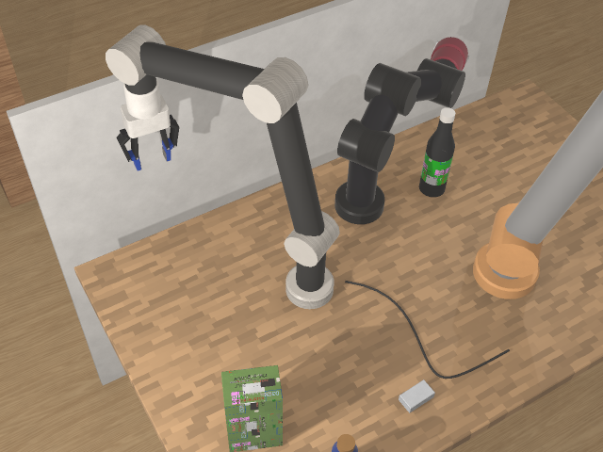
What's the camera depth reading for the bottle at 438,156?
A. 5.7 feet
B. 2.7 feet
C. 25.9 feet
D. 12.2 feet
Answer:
A.
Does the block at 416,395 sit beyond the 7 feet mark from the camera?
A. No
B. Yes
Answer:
A.
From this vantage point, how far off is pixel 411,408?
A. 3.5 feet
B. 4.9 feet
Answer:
B.
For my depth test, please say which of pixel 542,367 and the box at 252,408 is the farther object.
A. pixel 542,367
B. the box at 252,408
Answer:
A.
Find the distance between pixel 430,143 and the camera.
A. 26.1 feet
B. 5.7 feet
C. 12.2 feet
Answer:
B.
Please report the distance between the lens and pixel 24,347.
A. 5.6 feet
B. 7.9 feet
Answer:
B.
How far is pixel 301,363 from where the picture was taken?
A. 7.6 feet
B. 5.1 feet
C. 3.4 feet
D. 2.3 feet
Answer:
B.
